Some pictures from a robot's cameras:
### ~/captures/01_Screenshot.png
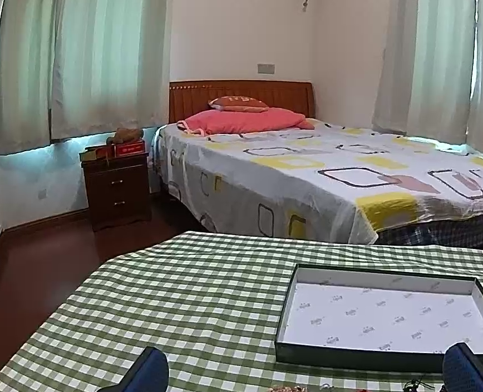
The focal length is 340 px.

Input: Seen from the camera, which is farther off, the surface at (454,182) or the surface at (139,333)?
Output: The surface at (454,182)
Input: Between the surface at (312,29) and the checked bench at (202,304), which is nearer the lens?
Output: The checked bench at (202,304)
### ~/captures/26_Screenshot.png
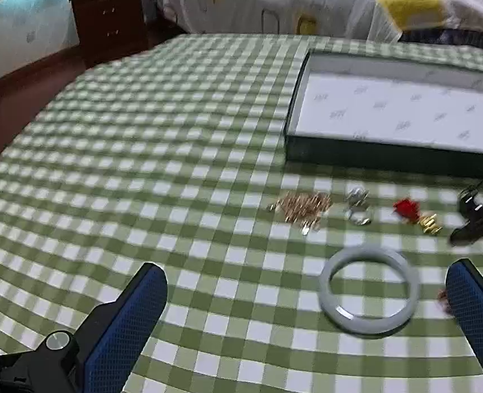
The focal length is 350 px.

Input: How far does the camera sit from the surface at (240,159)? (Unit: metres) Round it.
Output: About 0.3 m
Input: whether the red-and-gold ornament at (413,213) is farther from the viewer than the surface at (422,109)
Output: Nope
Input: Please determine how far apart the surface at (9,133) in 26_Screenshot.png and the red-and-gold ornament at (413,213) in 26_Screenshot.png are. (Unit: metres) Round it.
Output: About 1.9 m
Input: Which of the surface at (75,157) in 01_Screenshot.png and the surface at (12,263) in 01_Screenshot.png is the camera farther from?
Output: The surface at (75,157) in 01_Screenshot.png
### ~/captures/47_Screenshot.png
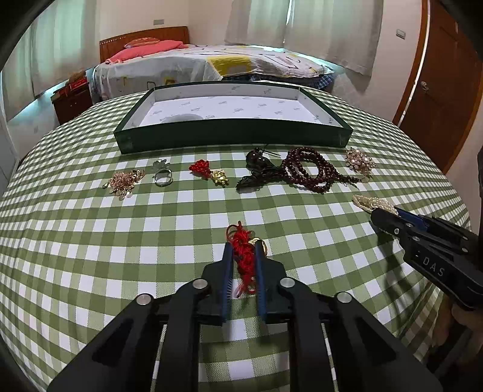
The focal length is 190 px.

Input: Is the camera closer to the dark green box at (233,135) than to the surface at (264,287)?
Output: Nope
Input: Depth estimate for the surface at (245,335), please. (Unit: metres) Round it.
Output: About 0.1 m
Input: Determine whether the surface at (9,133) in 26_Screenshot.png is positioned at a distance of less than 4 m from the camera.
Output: Yep
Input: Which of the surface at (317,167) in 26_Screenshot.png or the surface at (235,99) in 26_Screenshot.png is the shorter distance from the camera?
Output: The surface at (317,167) in 26_Screenshot.png
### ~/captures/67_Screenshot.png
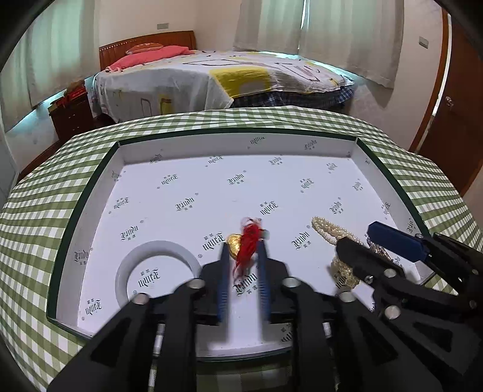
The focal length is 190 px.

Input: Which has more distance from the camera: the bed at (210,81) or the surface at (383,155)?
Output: The bed at (210,81)
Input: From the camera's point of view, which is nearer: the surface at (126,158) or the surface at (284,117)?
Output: The surface at (126,158)
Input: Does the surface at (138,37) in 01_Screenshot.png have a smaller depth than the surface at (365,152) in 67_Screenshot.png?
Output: Nope
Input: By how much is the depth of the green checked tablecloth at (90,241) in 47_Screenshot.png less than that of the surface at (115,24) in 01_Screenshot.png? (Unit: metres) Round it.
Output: 2.1 m
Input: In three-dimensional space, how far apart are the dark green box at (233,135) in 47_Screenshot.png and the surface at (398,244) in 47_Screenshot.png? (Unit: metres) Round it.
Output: About 0.2 m
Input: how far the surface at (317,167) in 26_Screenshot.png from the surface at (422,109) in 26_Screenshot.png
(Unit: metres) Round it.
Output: About 0.2 m
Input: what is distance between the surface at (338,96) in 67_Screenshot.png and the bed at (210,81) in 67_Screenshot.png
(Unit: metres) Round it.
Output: About 1.1 m
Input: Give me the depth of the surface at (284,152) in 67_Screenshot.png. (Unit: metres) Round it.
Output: About 0.2 m
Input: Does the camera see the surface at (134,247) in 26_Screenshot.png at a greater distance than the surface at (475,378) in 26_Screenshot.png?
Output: Yep
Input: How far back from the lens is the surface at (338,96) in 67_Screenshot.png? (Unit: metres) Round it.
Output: About 1.0 m
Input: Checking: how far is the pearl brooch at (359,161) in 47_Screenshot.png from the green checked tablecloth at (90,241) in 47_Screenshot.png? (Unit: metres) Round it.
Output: About 0.3 m
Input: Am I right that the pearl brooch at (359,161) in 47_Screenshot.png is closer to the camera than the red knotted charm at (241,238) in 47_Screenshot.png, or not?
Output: Nope
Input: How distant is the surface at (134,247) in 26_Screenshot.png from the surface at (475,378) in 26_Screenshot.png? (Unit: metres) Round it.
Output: About 0.3 m
